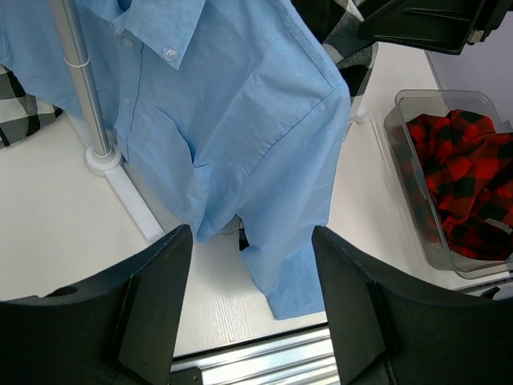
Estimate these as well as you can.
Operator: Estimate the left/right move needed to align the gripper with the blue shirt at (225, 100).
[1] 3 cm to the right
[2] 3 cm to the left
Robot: 2
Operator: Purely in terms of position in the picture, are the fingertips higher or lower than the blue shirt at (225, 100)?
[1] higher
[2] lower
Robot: 2
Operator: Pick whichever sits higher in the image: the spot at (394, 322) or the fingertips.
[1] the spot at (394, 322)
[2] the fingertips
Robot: 2
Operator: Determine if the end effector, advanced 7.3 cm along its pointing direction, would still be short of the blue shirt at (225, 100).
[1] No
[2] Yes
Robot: 2
